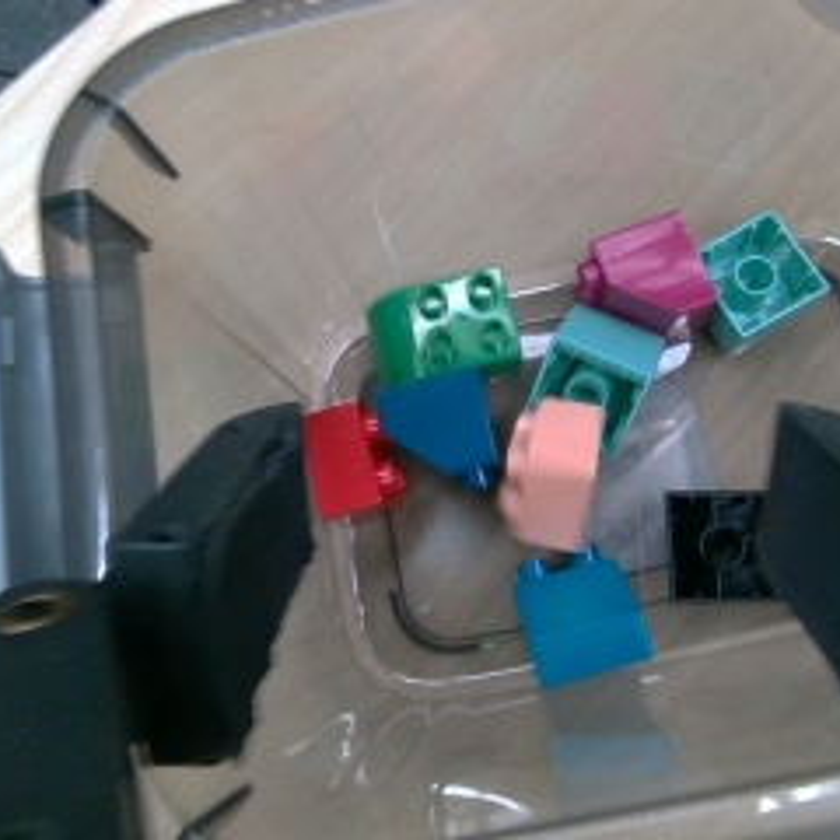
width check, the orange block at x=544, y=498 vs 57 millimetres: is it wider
no
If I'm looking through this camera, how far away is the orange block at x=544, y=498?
approximately 223 millimetres
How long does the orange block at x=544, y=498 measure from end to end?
approximately 43 millimetres
